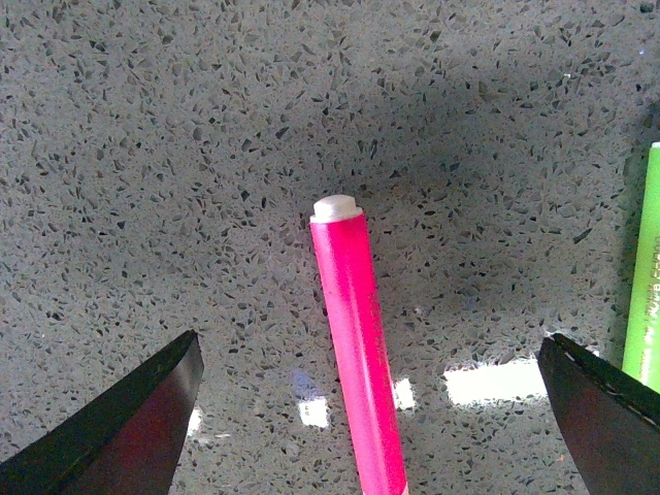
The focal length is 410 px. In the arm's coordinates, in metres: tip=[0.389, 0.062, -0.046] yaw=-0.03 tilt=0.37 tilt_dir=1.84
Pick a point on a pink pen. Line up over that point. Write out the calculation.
Pink pen: pixel (340, 234)
Where the gripper would land: (364, 321)
Error right in the image ≈ -0.008 m
Error up in the image ≈ 0.025 m
Image right, in the arm's axes = (cos(yaw), sin(yaw)) = (cos(-0.03), sin(-0.03)) = (1.000, -0.030)
Image up, in the arm's axes = (-sin(yaw), cos(yaw)) = (0.030, 1.000)
Move = error right × image right + error up × image up = -0.008 × (1.000, -0.030) + 0.025 × (0.030, 1.000) = (-0.007, 0.025) m
New position = tip + move = (0.389, 0.062) + (-0.007, 0.025) = (0.382, 0.087) m
Length of the move = √((-0.007)² + 0.025²) = 0.026 m
Lined up before the move (within 0.02 m)? 0.026 ≥ 0.02, so no
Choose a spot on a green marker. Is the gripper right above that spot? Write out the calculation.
Green marker: pixel (642, 339)
Where the gripper would land: (364, 321)
Error right in the image ≈ 0.078 m
Error up in the image ≈ -0.003 m
Image right, in the arm's axes = (cos(yaw), sin(yaw)) = (cos(-0.03), sin(-0.03)) = (1.000, -0.030)
Image up, in the arm's axes = (-sin(yaw), cos(yaw)) = (0.030, 1.000)
Move = error right × image right + error up × image up = 0.078 × (1.000, -0.030) + (-0.003) × (0.030, 1.000) = (0.078, -0.005) m
New position = tip + move = (0.389, 0.062) + (0.078, -0.005) = (0.467, 0.057) m
Length of the move = √(0.078² + (-0.005)²) = 0.078 m
Lined up (within 0.02 m)? 0.078 ≥ 0.02, so no
